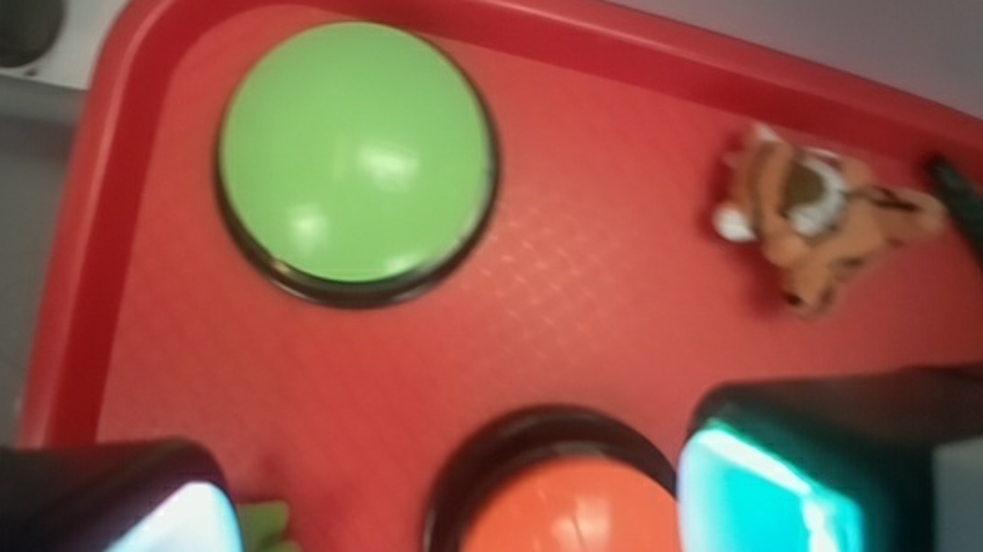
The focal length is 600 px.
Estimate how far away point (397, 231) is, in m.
0.157
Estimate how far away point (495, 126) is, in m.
0.184
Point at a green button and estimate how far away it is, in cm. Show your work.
Location: (358, 167)
Opposite edges: (218, 162), (495, 162)
Size in pixels = 495 - 218 = 277 px
True size ~ 7.2 cm
Distance from the camera = focal length * true size / size in pixels = 600 * 7.2 / 277 = 15.6 cm
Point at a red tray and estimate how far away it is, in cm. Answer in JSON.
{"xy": [600, 295], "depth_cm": 19.9}
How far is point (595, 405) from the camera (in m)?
0.198
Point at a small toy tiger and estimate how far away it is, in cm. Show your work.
Location: (822, 222)
Opposite edges: (785, 299), (853, 160)
Size in pixels = sqrt((853 - 785)**2 + (299 - 160)**2) = 155 px
True size ~ 4.8 cm
Distance from the camera = focal length * true size / size in pixels = 600 * 4.8 / 155 = 18.6 cm
